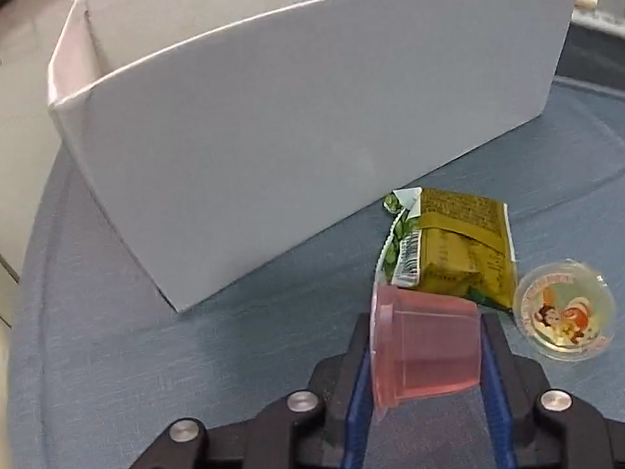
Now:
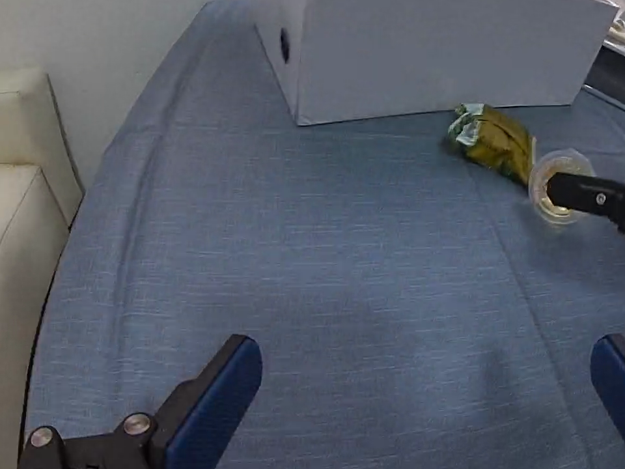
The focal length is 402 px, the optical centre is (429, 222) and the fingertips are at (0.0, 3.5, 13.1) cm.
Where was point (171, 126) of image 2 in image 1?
[49, 352]
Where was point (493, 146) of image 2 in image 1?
[448, 274]
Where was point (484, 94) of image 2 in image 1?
[420, 159]
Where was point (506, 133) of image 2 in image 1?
[464, 236]
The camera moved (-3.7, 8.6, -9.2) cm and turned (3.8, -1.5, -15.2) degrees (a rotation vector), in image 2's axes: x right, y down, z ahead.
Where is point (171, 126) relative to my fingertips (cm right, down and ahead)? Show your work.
In image 1: (49, 352)
Lens distortion: too large to triangulate
Estimated depth: about 22.5 cm
Right of the camera: about -17.5 cm
Down from the camera: about -6.5 cm
From the fingertips = (right, down, depth) - fingertips = (-17.5, -6.5, 22.5) - (0.0, 3.5, 13.1) = (-17.5, -10.0, 9.4) cm
If I closed now, would that point be between the fingertips? no
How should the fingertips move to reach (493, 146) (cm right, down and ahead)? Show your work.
In image 1: (448, 274)
Lens distortion: small
With the camera's turn undone = (448, 274) rotated by (-3.8, 1.5, 15.2) degrees = (441, 306)
Parallax in y = 306 - 146 = 160 px
Pixels from centre = 306 - 222 = 84 px
Depth = (focal length * move down - pixels from centre * move ahead) / parallax = (402 * 8.6 - 84 * (-9.2)) / 160 = (3457.2 - (-772.8)) / 160 = 4230 / 160 = 26.4 cm
Right of the camera = (x - centre x) * depth / focal length = (493 - 429) * 26.4 / 402 = 4.2 cm
Down from the camera = (y - centre y) * depth / focal length = (146 - 222) * 26.4 / 402 = -5.0 cm
From the fingertips = (right, down, depth) - fingertips = (4.2, -5.0, 26.4) - (0.0, 3.5, 13.1) = (4.2, -8.5, 13.3) cm
If I closed now, would that point be between the fingertips? no
